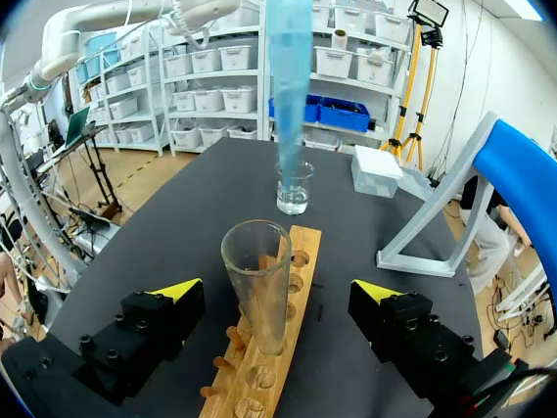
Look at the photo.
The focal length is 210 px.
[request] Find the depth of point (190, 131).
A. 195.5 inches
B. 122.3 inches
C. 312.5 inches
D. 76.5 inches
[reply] D. 76.5 inches
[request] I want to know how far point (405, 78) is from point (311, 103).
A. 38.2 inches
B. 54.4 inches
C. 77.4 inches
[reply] A. 38.2 inches
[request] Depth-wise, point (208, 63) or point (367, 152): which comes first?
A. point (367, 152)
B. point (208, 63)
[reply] A. point (367, 152)
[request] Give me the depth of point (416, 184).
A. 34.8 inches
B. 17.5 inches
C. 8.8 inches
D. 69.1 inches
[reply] B. 17.5 inches
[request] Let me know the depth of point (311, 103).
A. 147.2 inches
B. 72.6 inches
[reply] B. 72.6 inches
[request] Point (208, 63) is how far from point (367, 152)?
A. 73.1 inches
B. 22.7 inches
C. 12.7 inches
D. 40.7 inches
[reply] A. 73.1 inches
